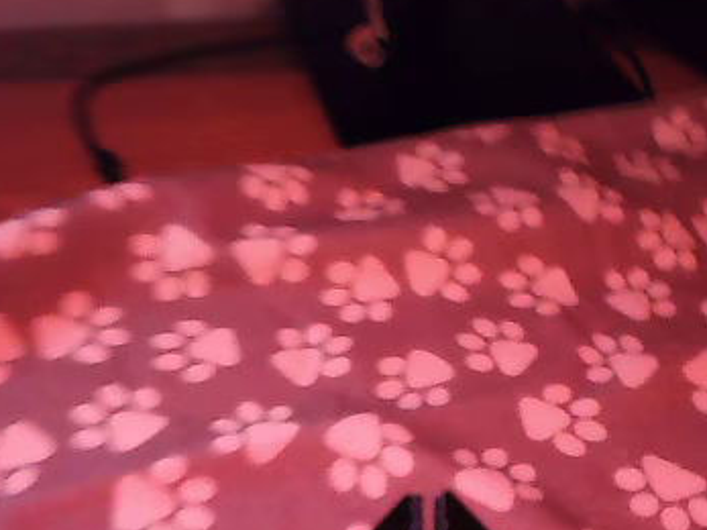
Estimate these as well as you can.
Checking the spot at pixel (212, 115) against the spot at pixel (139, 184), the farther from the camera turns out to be the spot at pixel (212, 115).
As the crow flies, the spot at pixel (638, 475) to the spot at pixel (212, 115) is 0.287 m.
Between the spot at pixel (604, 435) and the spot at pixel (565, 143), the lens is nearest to the spot at pixel (604, 435).
